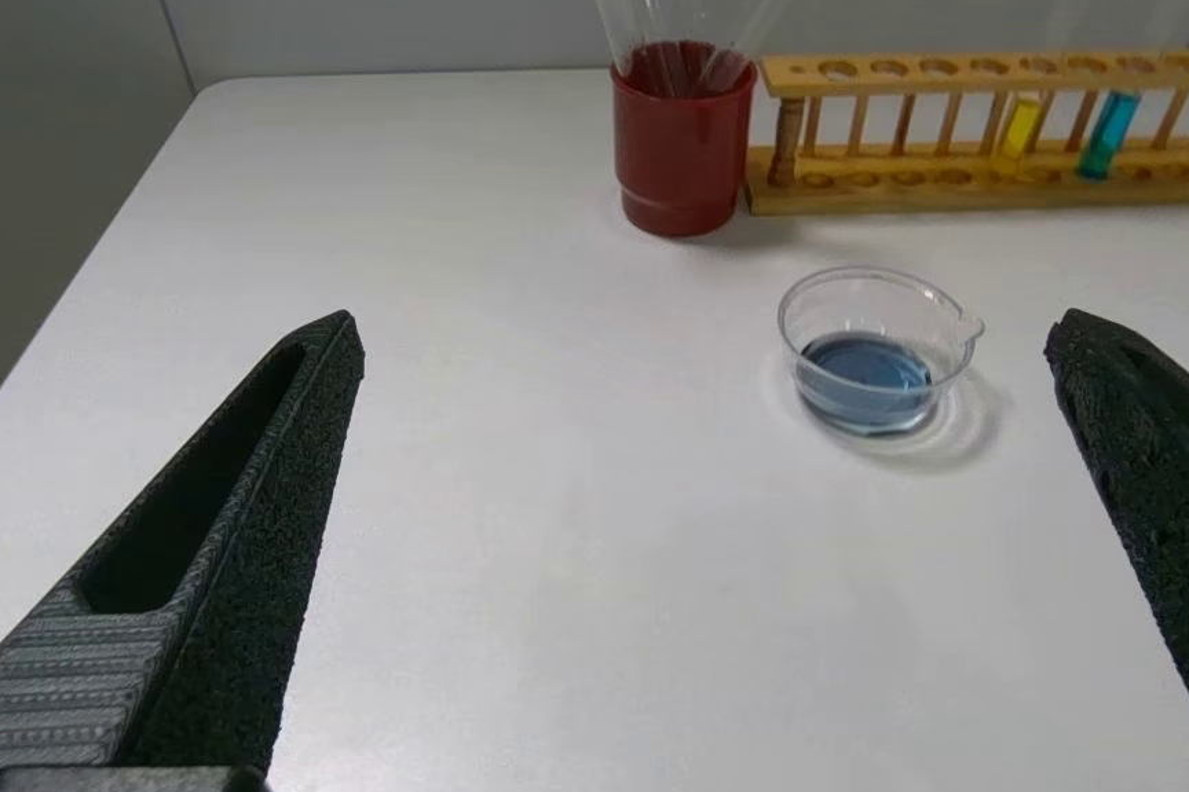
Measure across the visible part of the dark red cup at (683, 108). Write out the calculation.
Real size ≈ 11.1 cm
Opposite edges: (683, 41), (683, 235)
Apparent size = 235 − 41 = 194 px
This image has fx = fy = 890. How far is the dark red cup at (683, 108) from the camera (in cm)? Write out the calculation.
Distance from the camera = focal length × real size / apparent size = 890 × 11.1 / 194 = 50.9 cm
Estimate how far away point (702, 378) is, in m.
0.426
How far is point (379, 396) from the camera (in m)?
0.417
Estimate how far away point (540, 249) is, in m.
0.498
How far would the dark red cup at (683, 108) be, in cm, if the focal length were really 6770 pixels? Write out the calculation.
Distance from the camera = focal length × real size / apparent size = 6770 × 11.1 / 194 = 387.4 cm
